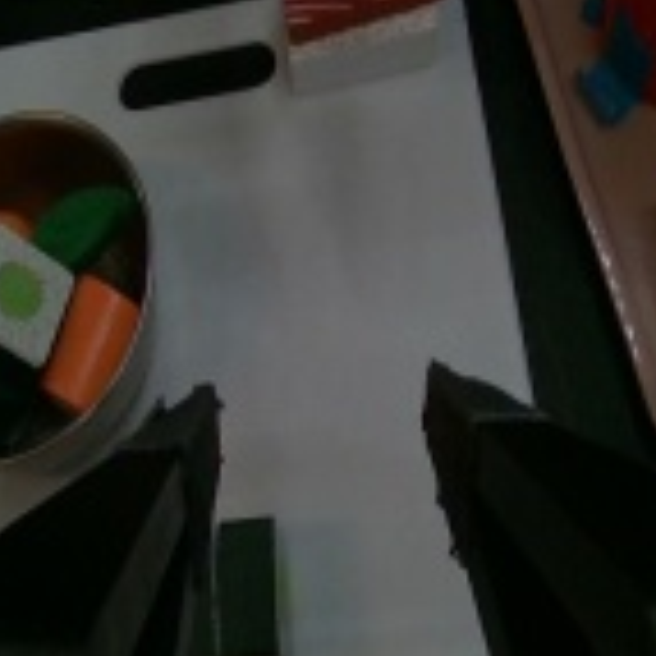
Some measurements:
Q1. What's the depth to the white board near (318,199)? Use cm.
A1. 34.9 centimeters

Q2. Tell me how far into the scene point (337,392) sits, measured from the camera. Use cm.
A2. 31.6 centimeters

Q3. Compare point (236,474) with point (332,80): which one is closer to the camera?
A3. point (236,474)

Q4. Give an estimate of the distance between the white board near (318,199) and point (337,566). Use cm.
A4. 13.2 centimeters

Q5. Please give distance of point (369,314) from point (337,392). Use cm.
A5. 3.1 centimeters

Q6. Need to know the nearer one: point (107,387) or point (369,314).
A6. point (107,387)

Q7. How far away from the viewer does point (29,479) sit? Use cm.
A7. 31.3 centimeters

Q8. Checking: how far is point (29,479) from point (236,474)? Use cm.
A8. 9.4 centimeters

